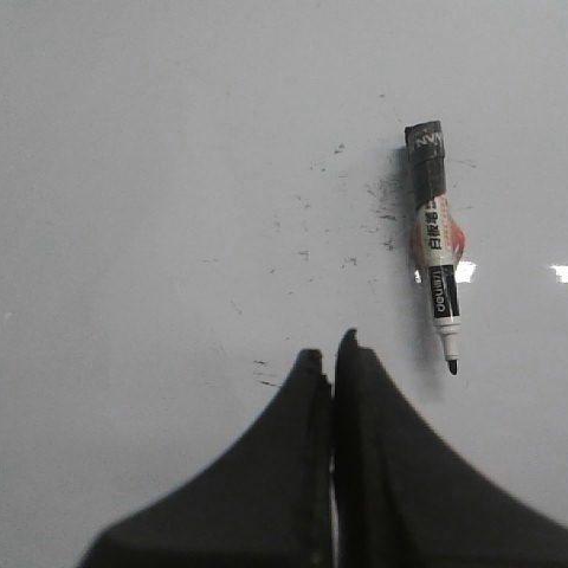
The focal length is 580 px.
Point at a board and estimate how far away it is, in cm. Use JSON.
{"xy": [114, 179], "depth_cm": 38.1}
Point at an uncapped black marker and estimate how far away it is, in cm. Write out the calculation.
Position in the image: (434, 250)
Opposite edges: (424, 123), (449, 368)
Apparent span = √((449 - 424)² + (368 - 123)²) = 246 px
Physical span ≈ 13.9 cm
Distance from the camera = focal length · physical span / apparent span = 580 · 13.9 / 246 = 32.8 cm
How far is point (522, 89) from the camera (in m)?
0.36
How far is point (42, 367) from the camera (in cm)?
37.2
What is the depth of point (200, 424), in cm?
35.6
